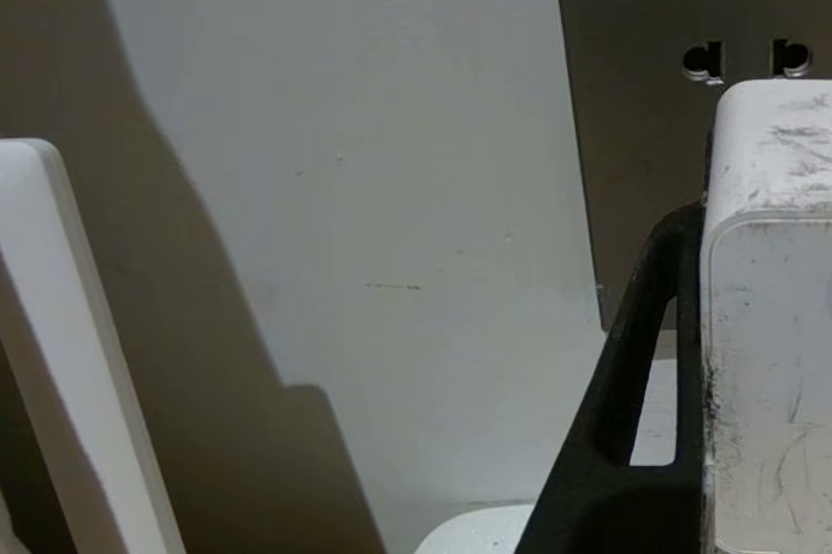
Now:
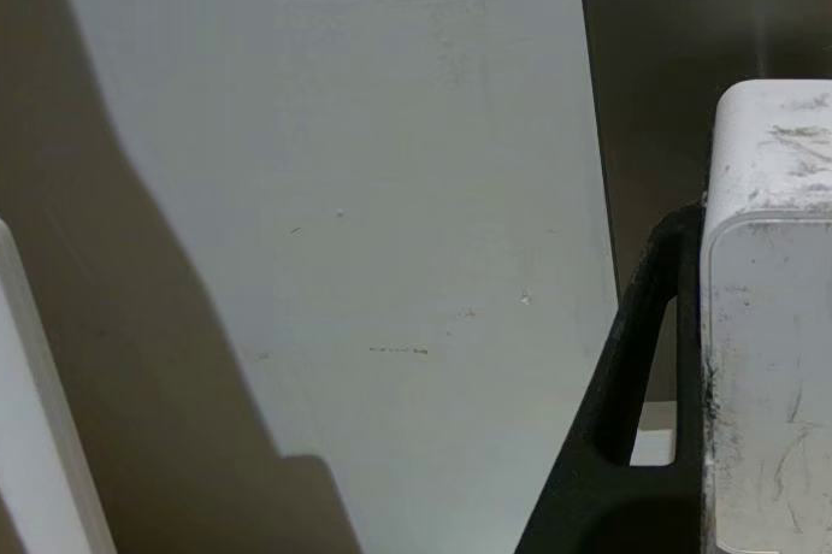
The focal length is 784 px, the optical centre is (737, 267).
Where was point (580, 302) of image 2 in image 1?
[557, 242]
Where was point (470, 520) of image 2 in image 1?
[458, 448]
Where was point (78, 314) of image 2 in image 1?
[99, 253]
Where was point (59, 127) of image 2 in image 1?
[83, 78]
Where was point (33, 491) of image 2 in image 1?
[82, 383]
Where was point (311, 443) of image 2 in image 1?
[310, 374]
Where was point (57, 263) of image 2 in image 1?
[80, 204]
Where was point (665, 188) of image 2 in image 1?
[630, 134]
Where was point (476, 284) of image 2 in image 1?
[461, 225]
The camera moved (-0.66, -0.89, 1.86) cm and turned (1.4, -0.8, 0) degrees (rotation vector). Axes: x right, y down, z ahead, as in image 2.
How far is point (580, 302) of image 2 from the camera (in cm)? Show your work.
In image 1: (557, 242)
Lens distortion: small
Without the rotation = (557, 242) rotated by (-1.4, 0.8, 0) degrees = (569, 261)
Parallax in y = 261 − 302 = -41 px
Pixels from centre = 261 − 267 = -6 px
Depth = (focal length × move down − pixels from centre × move ahead) / parallax = (784 × (-0.89) − (-6) × 1.86) / (-41) = (-697.76 − (-11.16)) / (-41) = -686.6 / (-41) = 16.7 cm
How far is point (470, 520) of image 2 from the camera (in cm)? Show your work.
In image 1: (458, 448)
Lens distortion: small
Without the rotation = (458, 448) rotated by (-1.4, 0.8, 0) degrees = (469, 467)
Parallax in y = 467 − 520 = -53 px
Pixels from centre = 467 − 267 = 200 px
Depth = (focal length × move down − pixels from centre × move ahead) / parallax = (784 × (-0.89) − 200 × 1.86) / (-53) = (-697.76 − 372) / (-53) = -1069.76 / (-53) = 20.2 cm
